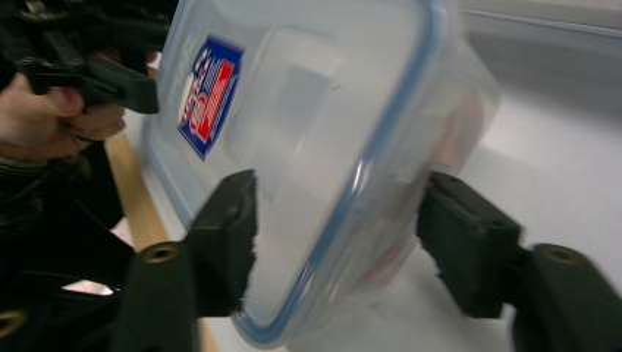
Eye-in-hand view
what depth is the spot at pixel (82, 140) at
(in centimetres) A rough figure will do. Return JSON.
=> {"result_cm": 27}
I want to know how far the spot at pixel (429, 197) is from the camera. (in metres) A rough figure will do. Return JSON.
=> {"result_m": 0.09}
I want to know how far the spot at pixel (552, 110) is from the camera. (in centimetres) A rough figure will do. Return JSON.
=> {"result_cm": 15}
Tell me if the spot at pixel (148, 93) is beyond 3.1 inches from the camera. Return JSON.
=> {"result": true}
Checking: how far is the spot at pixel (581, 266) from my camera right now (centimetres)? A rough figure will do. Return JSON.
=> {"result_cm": 6}
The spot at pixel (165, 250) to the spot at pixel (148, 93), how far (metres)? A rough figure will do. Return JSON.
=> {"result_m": 0.15}
